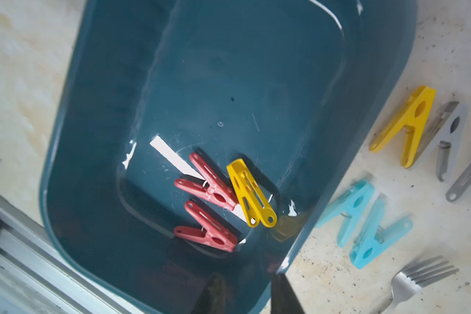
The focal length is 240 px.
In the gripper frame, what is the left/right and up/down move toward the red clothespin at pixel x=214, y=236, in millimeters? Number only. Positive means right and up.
[-31, -75]

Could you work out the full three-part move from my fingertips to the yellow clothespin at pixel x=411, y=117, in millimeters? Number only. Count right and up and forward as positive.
[116, 23, 99]

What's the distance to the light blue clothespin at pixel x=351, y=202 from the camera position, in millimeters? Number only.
195

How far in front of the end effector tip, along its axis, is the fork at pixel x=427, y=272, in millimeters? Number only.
73

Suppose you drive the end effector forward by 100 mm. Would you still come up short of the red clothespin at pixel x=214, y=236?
No

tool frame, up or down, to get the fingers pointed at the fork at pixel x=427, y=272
down

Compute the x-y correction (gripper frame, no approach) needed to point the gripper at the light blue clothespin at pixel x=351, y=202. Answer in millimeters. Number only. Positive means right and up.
[82, -43]

